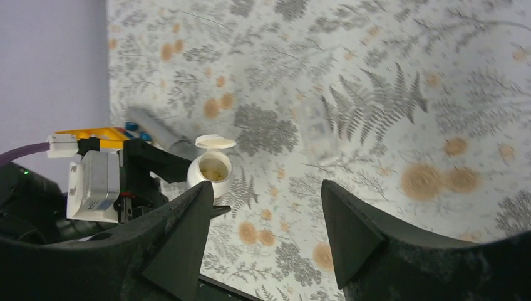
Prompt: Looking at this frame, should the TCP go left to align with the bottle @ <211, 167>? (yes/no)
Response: yes

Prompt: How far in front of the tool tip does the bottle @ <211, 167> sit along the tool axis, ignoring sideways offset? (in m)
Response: 0.090

